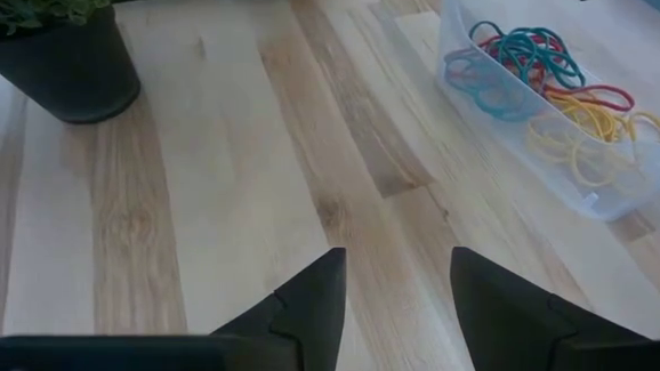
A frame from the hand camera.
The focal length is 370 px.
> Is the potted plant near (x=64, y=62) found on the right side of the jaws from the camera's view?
no
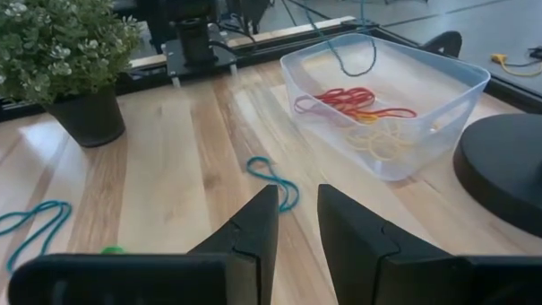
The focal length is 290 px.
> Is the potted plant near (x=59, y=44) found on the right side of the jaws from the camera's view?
no
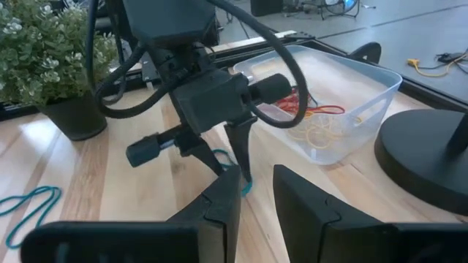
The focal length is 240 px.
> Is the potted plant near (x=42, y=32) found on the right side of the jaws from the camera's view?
no
